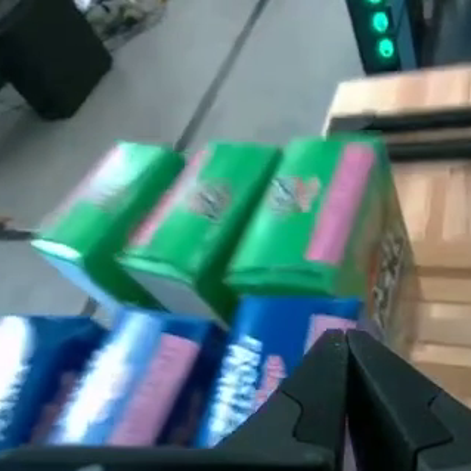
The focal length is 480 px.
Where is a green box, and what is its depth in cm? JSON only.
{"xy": [84, 231], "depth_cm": 20.4}
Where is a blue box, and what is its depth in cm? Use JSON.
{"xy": [34, 349], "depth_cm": 16.9}
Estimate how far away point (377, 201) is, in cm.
17.9
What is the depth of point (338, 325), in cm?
13.3
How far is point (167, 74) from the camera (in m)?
2.86
